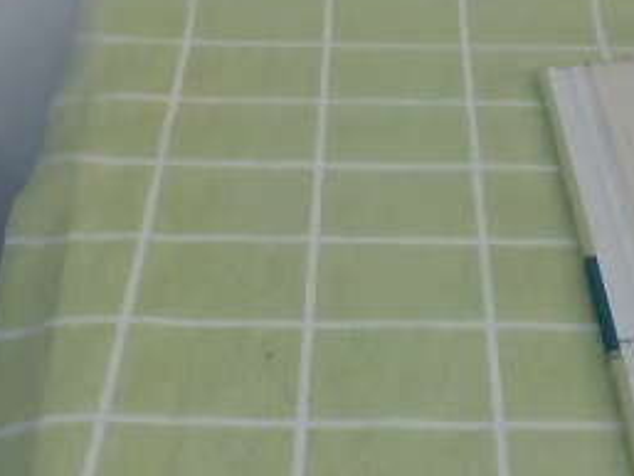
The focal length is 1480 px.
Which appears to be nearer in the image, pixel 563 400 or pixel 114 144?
pixel 563 400

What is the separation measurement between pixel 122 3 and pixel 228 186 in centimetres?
12.6

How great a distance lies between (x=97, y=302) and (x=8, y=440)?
5.2 centimetres

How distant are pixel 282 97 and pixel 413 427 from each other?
16.2cm

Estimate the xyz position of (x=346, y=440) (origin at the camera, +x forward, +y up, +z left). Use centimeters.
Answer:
(34.9, -4.8, -0.7)

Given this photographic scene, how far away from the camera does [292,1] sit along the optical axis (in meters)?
0.539

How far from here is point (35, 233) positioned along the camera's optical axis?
426 mm

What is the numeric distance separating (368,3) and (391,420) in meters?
0.221

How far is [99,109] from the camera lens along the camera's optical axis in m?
0.478

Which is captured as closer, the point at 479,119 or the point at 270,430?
the point at 270,430

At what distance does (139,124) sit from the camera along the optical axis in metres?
0.471

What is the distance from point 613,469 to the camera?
338 mm

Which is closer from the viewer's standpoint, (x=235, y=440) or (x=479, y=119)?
(x=235, y=440)

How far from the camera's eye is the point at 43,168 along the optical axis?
1.481ft

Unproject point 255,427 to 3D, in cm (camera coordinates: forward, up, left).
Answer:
(35.4, -4.5, 1.5)

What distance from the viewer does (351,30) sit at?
20.42 inches

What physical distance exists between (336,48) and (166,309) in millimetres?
149

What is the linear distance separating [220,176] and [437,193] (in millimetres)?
64

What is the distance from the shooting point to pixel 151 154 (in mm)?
457

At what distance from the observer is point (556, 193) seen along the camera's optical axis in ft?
1.421

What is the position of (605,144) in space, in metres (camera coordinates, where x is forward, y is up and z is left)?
(0.448, 0.028, -0.087)
